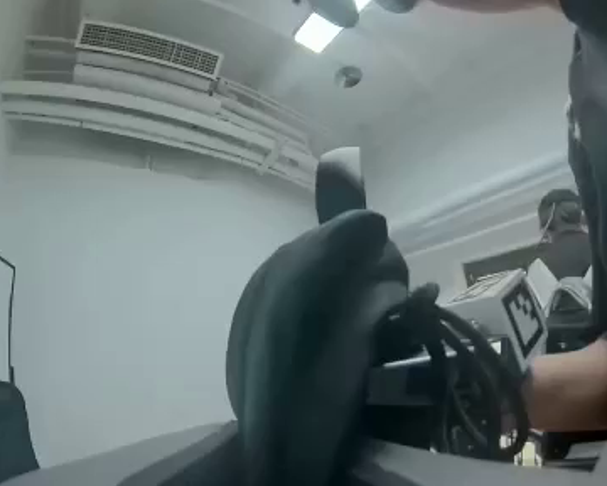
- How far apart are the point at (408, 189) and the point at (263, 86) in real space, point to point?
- Approx. 1.56 m.
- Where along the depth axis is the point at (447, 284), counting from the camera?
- Approx. 2.18 m.
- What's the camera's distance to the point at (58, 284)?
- Approx. 1.17 m.
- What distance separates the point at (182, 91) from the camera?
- Approx. 1.55 m.
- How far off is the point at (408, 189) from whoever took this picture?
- Approx. 2.36 m.
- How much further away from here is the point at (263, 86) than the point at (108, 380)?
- Approx. 0.96 m.
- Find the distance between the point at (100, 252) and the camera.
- Approx. 1.42 m.
